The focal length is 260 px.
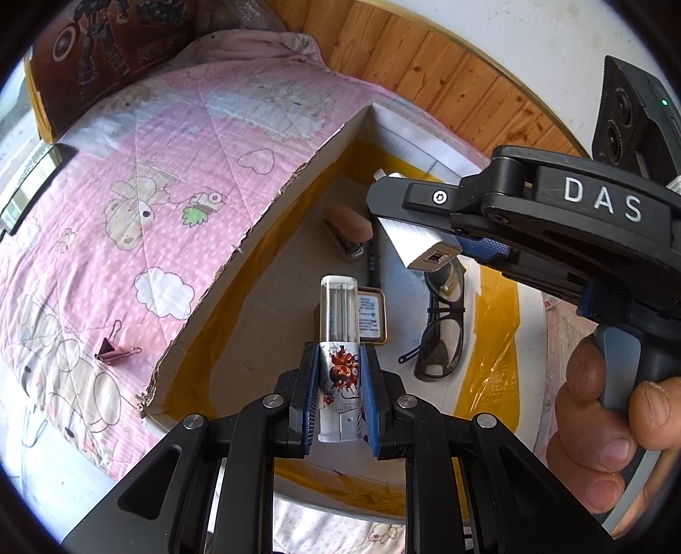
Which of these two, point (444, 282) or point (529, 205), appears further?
point (444, 282)

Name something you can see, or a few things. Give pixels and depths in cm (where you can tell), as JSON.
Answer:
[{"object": "pink binder clip", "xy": [114, 350]}, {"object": "tan stapler", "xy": [347, 226], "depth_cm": 25.4}, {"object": "small tin", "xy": [371, 315], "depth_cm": 20.2}, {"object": "white charger", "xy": [415, 241], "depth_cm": 10.5}, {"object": "clear lead tube", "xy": [339, 337]}, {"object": "pink quilted bed", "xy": [141, 171], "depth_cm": 23.9}]

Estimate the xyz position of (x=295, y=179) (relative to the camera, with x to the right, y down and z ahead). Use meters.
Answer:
(-0.024, -0.059, 0.141)

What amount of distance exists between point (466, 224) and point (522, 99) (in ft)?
2.11

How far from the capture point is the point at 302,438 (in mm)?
67

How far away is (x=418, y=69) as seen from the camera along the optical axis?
1.417 feet

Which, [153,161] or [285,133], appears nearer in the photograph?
[153,161]

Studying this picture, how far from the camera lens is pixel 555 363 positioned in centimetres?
32.9

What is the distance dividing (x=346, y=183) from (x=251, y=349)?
0.730 feet

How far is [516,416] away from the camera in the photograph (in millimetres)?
150

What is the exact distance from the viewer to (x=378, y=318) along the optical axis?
0.20 m

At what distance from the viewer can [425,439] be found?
0.06 m

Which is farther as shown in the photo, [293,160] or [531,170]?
[293,160]

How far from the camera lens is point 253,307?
0.730 ft

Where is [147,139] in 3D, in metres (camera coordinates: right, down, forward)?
(-0.269, -0.204, 0.259)

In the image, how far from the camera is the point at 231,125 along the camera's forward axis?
1.028ft

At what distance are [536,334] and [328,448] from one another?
0.20 m
